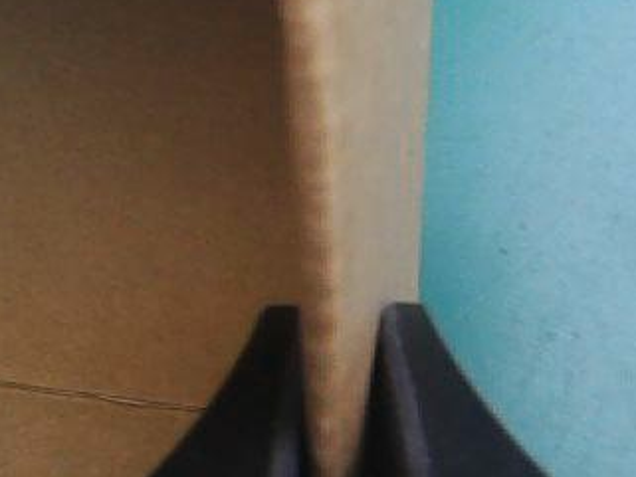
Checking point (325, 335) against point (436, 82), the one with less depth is point (325, 335).
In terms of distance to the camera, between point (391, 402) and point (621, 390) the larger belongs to point (621, 390).
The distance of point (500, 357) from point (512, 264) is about 2.7 centimetres.
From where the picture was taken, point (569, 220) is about 29.1 centimetres away.
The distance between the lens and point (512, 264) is 29.0 centimetres.
